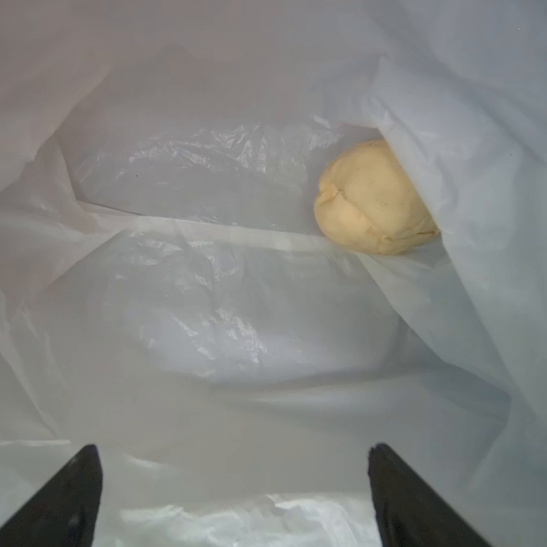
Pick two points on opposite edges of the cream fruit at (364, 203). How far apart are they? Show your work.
Real span ≈ 6.9 cm
Edges: (337, 158), (395, 255)
Apparent span = √((395 - 337)² + (255 - 158)²) = 113 px
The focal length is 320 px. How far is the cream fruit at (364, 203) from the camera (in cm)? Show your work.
Distance = focal length × real span / apparent span = 320 × 6.9 / 113 = 19.5 cm
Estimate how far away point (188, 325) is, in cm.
26.0
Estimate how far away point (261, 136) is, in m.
0.27
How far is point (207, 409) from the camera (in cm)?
25.0
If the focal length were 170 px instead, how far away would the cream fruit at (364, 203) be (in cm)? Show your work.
Distance = focal length × real span / apparent span = 170 × 6.9 / 113 = 10.4 cm
